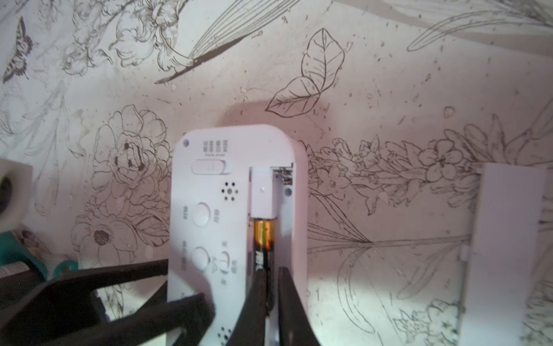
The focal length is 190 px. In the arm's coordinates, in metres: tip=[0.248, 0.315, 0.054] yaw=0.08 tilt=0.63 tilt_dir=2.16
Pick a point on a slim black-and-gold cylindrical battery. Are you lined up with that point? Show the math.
Slim black-and-gold cylindrical battery: pixel (263, 226)
Where the gripper would land if lowered straight down: (294, 252)
Gap right in the picture ≈ -0.005 m
Gap up in the picture ≈ 0.023 m
Picture right, in the arm's axes = (cos(yaw), sin(yaw)) = (cos(0.08), sin(0.08)) = (0.997, 0.080)
Picture up, in the arm's axes = (-sin(yaw), cos(yaw)) = (-0.080, 0.997)
Move = gap right * picture right + gap up * picture up = -0.005 * (0.997, 0.080) + 0.023 * (-0.080, 0.997) = (-0.007, 0.023) m
Target = tip + move = (0.248, 0.315) + (-0.007, 0.023) = (0.241, 0.338) m
Length of the move = sqrt((-0.007)^2 + 0.023^2) = 0.024 m
Lined up (within 0.02 m)? 0.024 >= 0.02, so no
